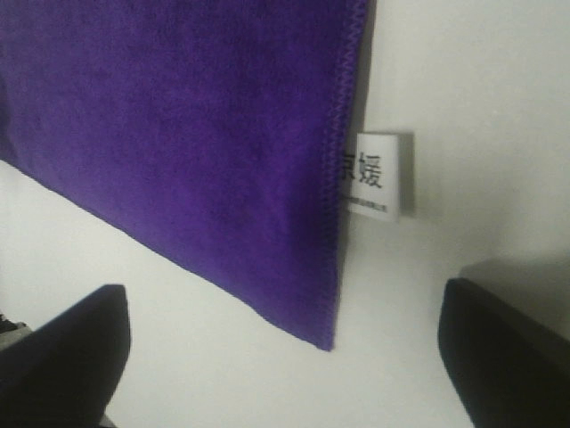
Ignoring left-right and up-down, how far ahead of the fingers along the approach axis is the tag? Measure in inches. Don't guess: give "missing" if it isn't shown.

0.7

